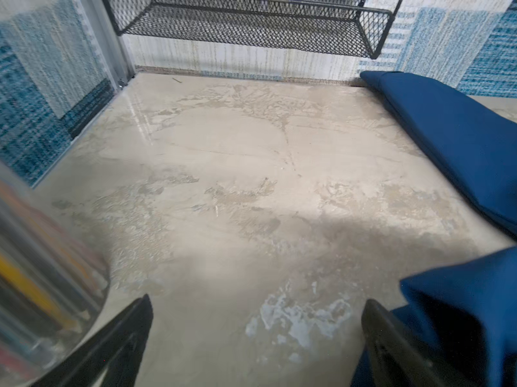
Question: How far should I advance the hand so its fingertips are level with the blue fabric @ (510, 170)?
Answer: ~6.1 inches.

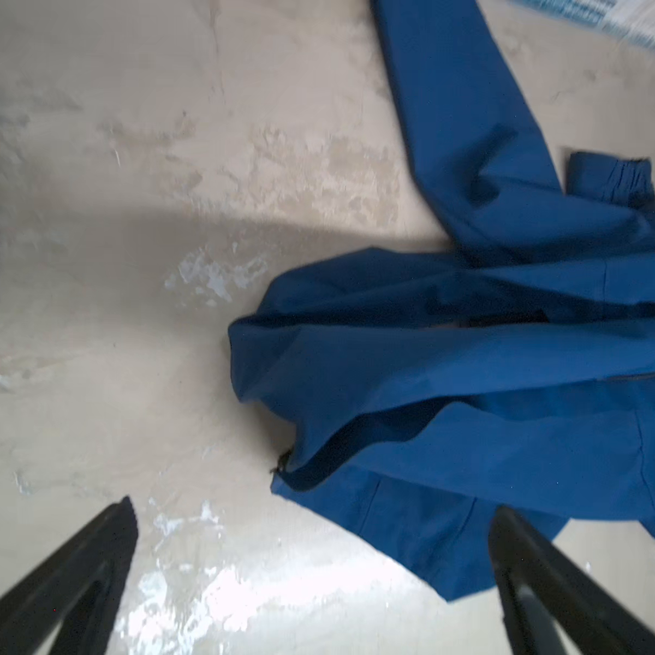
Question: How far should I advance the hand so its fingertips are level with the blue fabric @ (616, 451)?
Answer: ~4.5 inches.

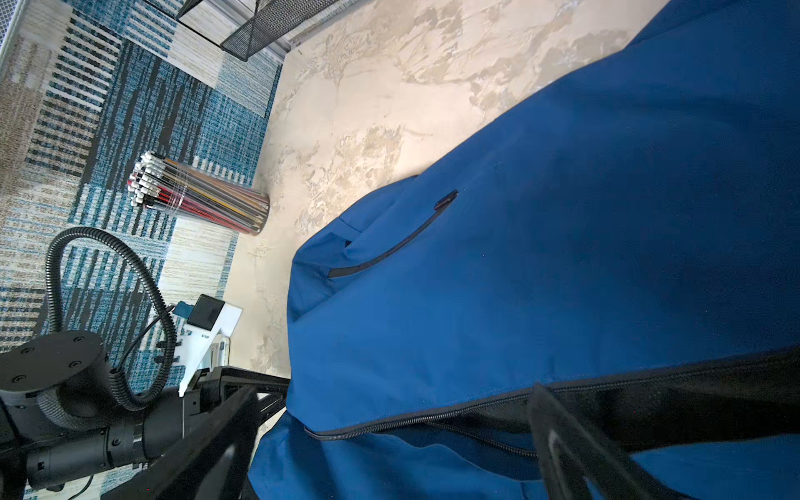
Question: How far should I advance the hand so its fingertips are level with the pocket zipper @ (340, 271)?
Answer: ~8.3 inches.

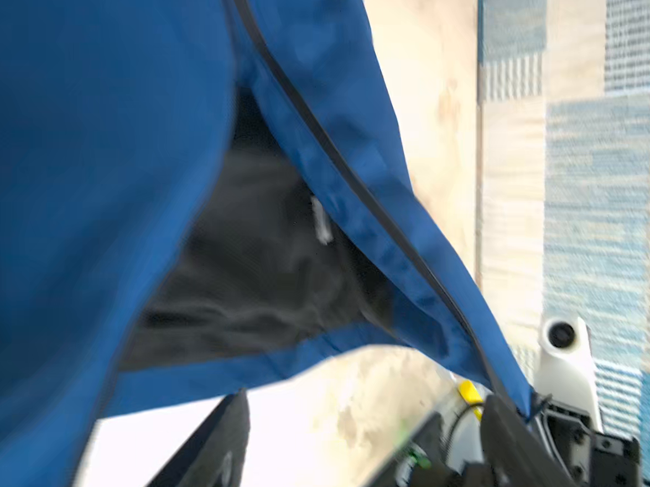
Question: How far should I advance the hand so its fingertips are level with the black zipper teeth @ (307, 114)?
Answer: ~6.8 inches.

